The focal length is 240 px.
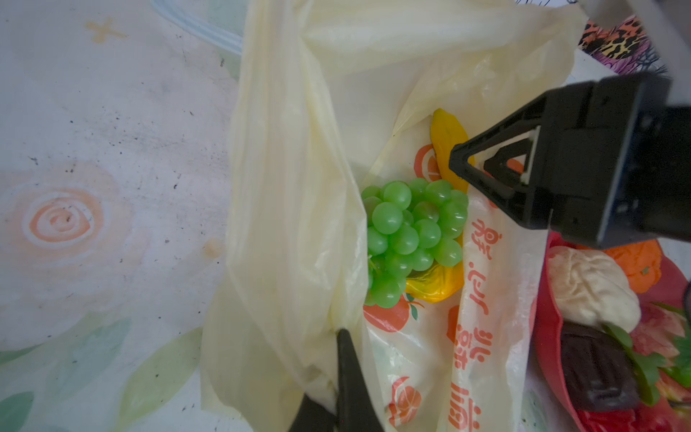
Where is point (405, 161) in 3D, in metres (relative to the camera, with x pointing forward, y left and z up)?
(0.240, -0.068, 0.043)

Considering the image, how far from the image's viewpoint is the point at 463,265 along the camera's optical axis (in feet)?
0.637

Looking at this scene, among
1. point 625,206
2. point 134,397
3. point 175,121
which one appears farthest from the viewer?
point 175,121

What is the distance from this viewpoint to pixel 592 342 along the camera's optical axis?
192 millimetres

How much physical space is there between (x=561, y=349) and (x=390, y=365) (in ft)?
0.463

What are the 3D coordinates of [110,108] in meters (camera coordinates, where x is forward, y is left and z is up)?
(0.167, 0.156, 0.064)

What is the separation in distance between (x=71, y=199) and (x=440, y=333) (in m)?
0.276

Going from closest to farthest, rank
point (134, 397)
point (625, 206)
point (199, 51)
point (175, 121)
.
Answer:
point (625, 206), point (134, 397), point (175, 121), point (199, 51)

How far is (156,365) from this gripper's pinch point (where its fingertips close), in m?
0.119

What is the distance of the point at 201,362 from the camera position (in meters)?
0.147

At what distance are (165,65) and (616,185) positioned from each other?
275 millimetres

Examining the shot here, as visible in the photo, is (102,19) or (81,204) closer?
(81,204)

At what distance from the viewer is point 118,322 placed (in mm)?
140

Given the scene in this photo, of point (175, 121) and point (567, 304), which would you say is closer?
point (175, 121)

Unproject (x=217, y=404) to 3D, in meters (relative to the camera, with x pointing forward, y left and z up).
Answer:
(0.145, 0.071, -0.110)

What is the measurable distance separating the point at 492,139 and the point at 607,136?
0.055 m

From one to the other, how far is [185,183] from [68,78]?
0.099 m

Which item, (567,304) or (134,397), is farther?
(567,304)

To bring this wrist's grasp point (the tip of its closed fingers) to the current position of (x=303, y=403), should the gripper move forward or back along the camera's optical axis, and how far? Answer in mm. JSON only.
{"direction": "back", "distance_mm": 32}

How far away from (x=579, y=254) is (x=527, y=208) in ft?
0.511

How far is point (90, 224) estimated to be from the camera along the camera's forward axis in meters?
0.147

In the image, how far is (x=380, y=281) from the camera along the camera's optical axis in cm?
16.9

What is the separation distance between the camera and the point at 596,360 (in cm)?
18.3

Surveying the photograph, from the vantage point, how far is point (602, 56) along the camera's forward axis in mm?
502

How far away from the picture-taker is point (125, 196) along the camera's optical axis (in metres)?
0.157

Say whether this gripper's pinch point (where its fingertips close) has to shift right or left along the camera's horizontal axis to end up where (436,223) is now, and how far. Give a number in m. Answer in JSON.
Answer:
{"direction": "right", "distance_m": 0.073}

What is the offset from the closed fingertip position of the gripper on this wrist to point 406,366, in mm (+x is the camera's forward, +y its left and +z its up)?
(98, -55, -66)
